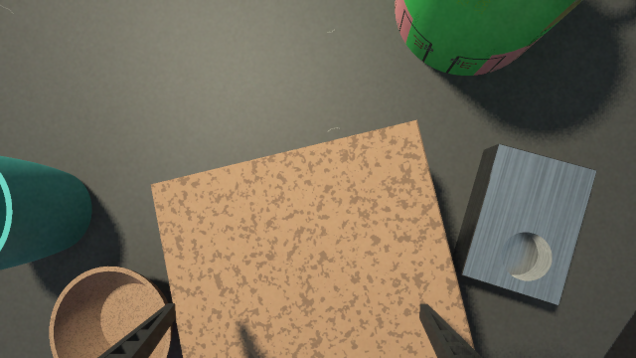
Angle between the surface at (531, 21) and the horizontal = 90°
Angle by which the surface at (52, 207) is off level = 87°
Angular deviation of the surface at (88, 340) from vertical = 31°
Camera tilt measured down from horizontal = 83°
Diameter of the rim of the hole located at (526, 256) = 3 centimetres
